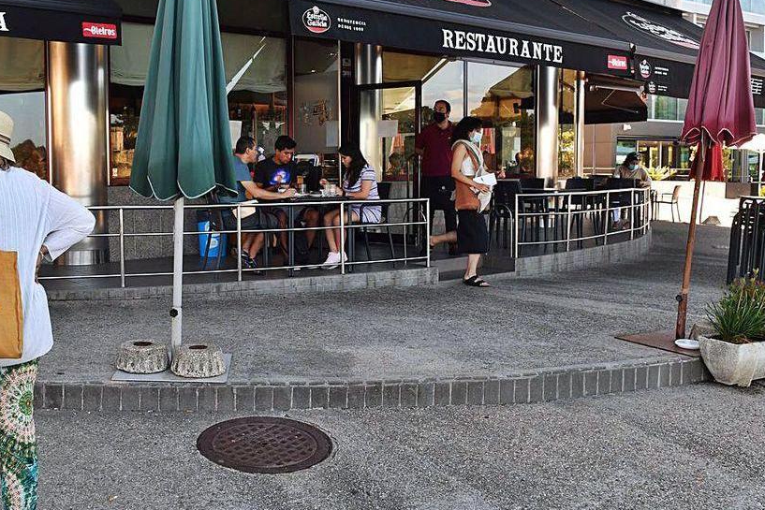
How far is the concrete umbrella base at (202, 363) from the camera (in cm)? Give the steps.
Edge pixels: (171, 363), (226, 363)
Actual size ≈ 34.4 cm
Size in the image = 226 - 171 = 55 px
Focal length ≈ 780 px
Depth = focal length · actual size / size in the image = 780 · 34.4 / 55 = 487.9 cm
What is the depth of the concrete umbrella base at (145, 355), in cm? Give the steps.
Edge pixels: (116, 358), (169, 358)
Actual size ≈ 33.4 cm
Size in the image = 169 - 116 = 53 px
Depth = focal length · actual size / size in the image = 780 · 33.4 / 53 = 491.5 cm
